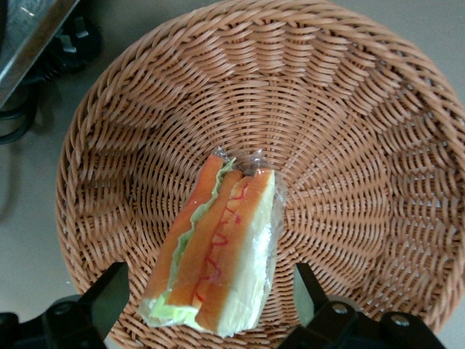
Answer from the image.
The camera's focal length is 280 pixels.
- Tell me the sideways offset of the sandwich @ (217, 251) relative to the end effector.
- 0.3 cm to the right
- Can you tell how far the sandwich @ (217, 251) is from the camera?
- 14.6 cm
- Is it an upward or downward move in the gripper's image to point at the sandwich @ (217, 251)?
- up
